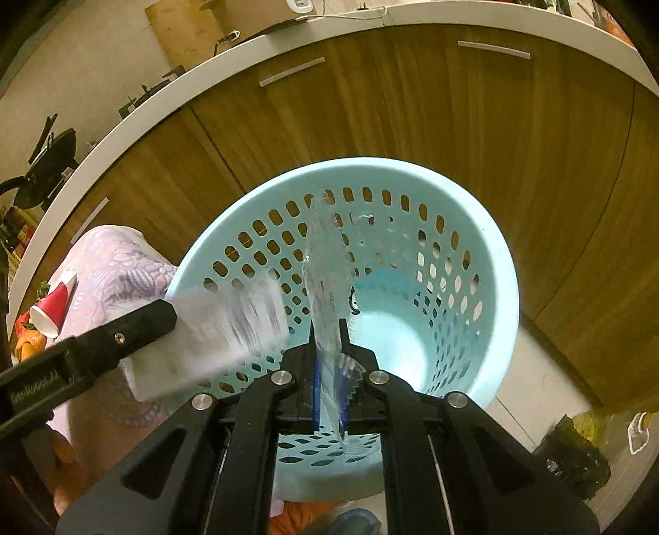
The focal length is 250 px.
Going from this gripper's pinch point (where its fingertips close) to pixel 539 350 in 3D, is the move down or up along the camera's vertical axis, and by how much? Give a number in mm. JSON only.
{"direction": "down", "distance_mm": 224}

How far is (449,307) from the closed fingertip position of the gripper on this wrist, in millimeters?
139

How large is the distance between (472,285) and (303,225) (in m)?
0.193

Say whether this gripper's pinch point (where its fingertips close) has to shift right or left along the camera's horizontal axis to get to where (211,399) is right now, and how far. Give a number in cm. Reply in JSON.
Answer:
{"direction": "left", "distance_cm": 3.8}

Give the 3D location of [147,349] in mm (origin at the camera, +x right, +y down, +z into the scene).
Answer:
(-100, 45, 108)

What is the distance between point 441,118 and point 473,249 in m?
0.483

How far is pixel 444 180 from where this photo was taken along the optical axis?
6.76 inches

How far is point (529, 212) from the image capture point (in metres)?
0.397

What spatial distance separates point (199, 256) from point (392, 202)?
192 millimetres

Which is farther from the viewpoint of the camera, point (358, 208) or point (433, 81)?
point (433, 81)

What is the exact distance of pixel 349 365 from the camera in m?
0.084

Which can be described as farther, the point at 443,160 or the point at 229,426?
the point at 443,160

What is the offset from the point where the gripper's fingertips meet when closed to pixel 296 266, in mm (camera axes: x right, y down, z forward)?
(-41, -39, 180)

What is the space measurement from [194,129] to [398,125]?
1.597ft

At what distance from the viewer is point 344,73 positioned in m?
0.417

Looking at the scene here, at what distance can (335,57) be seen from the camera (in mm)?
385

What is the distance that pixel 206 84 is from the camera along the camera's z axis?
0.312 m

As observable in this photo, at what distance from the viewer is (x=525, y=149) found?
1.043 feet

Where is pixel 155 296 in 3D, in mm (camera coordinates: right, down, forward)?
(-173, 29, 209)

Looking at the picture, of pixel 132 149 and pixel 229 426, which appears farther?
pixel 132 149

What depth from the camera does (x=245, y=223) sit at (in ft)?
0.828

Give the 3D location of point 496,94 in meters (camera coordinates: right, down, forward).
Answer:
(0.296, -0.308, 0.293)

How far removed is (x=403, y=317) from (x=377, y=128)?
466mm

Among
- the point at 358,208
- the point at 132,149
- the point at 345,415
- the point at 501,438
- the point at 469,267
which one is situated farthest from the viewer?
the point at 132,149

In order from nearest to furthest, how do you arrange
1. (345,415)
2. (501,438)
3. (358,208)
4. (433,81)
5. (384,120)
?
(501,438) < (345,415) < (358,208) < (433,81) < (384,120)

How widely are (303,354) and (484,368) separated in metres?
0.082

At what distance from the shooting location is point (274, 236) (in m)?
0.277
